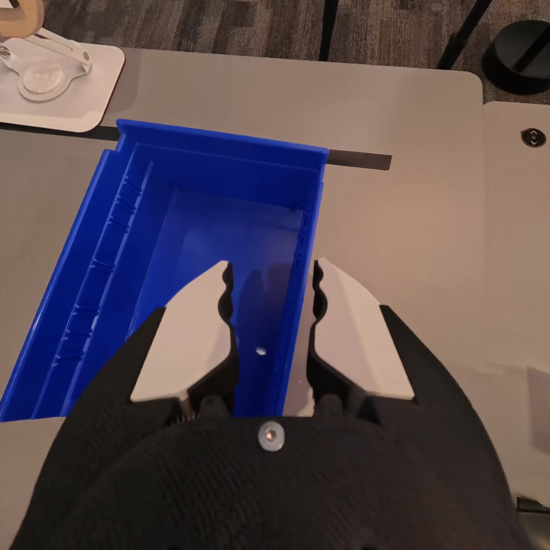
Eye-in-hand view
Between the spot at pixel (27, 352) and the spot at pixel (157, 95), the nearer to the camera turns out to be the spot at pixel (27, 352).
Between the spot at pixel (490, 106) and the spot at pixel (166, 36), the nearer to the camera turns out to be the spot at pixel (490, 106).
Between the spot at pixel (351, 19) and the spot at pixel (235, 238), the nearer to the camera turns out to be the spot at pixel (235, 238).
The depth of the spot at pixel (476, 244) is 28.8 cm.
